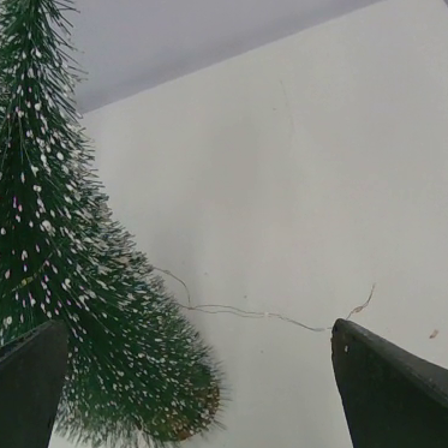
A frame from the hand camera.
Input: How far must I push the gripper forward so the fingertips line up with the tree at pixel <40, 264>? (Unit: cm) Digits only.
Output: 2.7
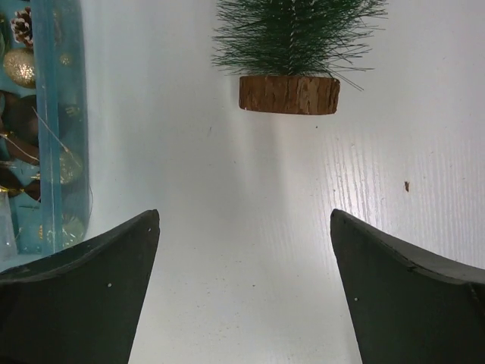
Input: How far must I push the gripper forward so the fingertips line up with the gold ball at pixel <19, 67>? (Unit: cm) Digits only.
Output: 18.7
